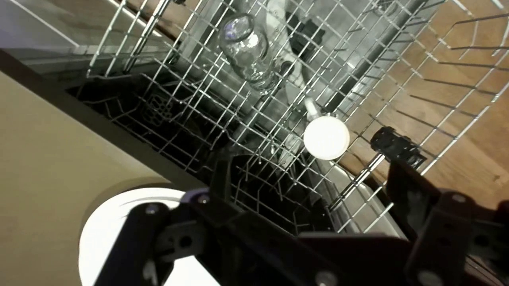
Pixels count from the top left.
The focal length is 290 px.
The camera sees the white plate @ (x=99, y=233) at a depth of 13in.
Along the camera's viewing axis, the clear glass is 17in out.
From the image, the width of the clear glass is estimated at 3in.
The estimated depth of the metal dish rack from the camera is 24in.
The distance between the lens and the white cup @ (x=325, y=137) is 21in.
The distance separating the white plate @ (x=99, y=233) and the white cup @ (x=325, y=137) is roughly 15in.
